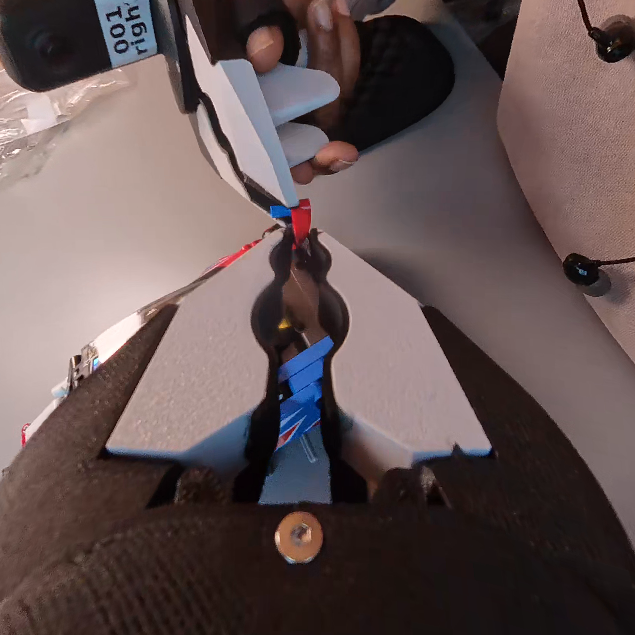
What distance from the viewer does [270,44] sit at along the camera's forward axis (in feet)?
0.494

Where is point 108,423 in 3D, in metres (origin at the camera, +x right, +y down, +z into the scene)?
(-0.037, 0.018, 0.070)

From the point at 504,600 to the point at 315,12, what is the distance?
0.759 feet

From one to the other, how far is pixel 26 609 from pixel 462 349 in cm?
8.0

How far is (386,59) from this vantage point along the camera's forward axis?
0.288 m

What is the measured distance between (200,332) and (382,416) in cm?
4.3

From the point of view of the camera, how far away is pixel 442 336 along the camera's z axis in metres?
0.090

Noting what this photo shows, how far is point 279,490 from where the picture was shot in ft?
0.744

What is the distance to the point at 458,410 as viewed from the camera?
75 millimetres

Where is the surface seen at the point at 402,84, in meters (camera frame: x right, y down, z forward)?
(0.064, -0.176, 0.273)

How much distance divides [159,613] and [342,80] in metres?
0.234

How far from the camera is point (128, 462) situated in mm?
65

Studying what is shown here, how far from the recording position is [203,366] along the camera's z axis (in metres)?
0.080

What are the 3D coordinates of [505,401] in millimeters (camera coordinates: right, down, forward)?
(35, 15, 77)

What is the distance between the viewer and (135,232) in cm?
34.4

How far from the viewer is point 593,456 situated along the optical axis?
0.187 m

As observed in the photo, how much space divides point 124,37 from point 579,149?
246 mm

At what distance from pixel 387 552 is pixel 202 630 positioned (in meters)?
0.023
